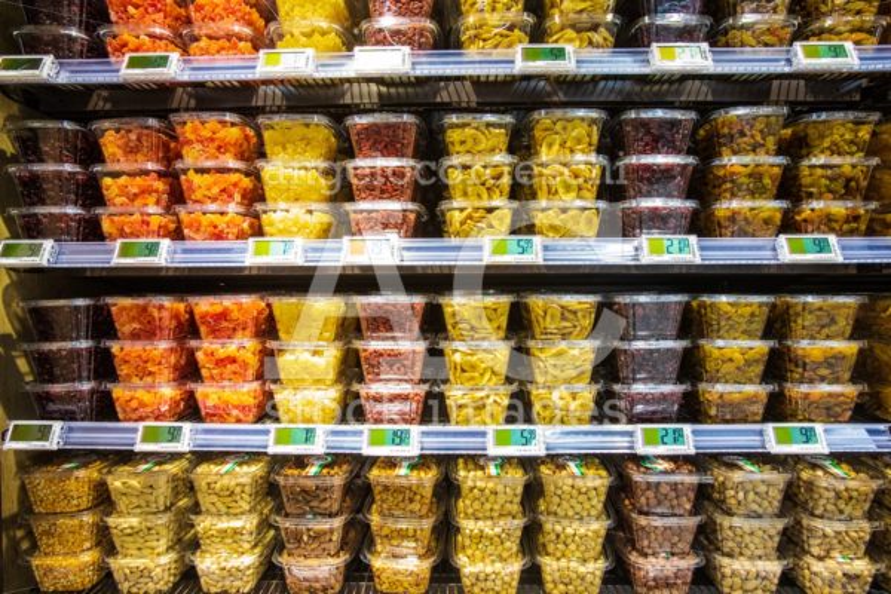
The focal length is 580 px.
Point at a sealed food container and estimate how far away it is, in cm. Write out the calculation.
Location: (830, 217)
Edge pixels: (787, 219), (867, 217)
Size in pixels = sqrt((867 - 787)**2 + (219 - 217)**2) = 80 px
Real size ~ 11.0 cm
Distance = focal length * real size / size in pixels = 580 * 11.0 / 80 = 79.8 cm
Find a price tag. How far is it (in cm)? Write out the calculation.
Location: (795, 438)
Edge pixels: (765, 437), (824, 440)
Size in pixels = sqrt((824 - 765)**2 + (440 - 437)**2) = 59 px
Real size ~ 7.9 cm
Distance = focal length * real size / size in pixels = 580 * 7.9 / 59 = 77.7 cm
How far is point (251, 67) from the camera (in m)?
0.79
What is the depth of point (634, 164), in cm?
81.3
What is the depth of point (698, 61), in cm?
75.0
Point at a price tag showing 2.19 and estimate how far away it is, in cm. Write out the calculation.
Location: (664, 440)
Edge pixels: (634, 440), (692, 440)
Size in pixels = 692 - 634 = 58 px
Real size ~ 7.7 cm
Distance = focal length * real size / size in pixels = 580 * 7.7 / 58 = 77.0 cm
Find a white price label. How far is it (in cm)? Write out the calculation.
Location: (808, 248)
Edge pixels: (777, 247), (841, 250)
Size in pixels = sqrt((841 - 777)**2 + (250 - 247)**2) = 64 px
Real size ~ 8.4 cm
Distance = focal length * real size / size in pixels = 580 * 8.4 / 64 = 76.1 cm
